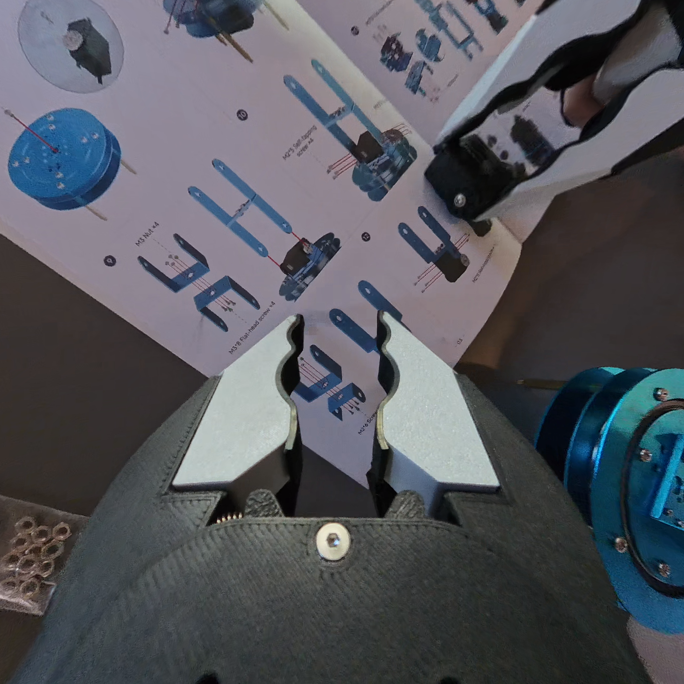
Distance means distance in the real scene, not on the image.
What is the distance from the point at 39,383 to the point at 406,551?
16.5 cm

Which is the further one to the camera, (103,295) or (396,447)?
(103,295)

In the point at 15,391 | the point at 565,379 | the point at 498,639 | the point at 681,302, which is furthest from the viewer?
the point at 681,302

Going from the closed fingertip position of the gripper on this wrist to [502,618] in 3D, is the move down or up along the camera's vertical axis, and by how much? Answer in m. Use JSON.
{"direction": "down", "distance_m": 0.055}

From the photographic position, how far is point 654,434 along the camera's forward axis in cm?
13.2

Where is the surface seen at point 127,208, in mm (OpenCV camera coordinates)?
(-102, -63, 136)

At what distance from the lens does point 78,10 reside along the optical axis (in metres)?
0.129

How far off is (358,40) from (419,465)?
246 millimetres

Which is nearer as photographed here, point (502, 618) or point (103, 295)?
point (502, 618)

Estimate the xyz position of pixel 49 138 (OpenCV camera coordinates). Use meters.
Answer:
(-0.130, -0.091, 0.128)

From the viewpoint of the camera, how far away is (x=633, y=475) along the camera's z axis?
0.125m

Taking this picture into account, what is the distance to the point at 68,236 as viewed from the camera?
13.1 centimetres

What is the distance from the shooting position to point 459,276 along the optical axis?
185mm

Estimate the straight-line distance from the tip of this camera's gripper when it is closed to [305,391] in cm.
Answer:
4.6

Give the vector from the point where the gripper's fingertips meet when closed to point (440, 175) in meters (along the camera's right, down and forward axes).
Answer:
(0.058, -0.083, 0.014)

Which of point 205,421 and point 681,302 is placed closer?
point 205,421

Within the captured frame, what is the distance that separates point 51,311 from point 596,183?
384 mm

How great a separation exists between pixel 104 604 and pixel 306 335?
0.400ft

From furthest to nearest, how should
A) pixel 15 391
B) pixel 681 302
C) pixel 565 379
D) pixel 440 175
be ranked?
pixel 681 302 > pixel 565 379 > pixel 440 175 > pixel 15 391

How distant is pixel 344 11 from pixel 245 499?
0.268 metres

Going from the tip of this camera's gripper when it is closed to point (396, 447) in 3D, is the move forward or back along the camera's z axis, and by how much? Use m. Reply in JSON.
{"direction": "back", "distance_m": 0.082}

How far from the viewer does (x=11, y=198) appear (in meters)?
0.126

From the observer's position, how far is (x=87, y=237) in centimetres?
13.3

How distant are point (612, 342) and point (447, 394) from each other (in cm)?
24.4

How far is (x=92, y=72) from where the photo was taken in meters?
0.129

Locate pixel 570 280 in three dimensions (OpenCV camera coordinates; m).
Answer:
(0.181, -0.049, 0.227)

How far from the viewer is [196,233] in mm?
143
